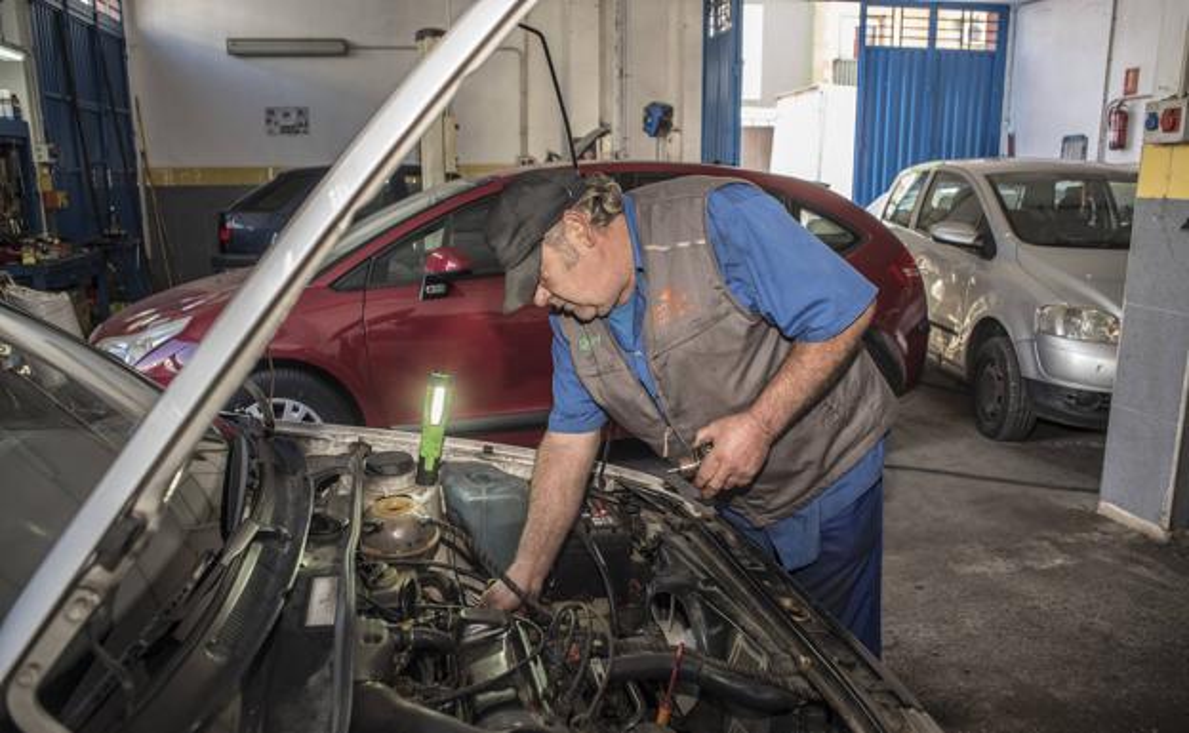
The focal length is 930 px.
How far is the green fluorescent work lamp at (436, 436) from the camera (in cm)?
226.0
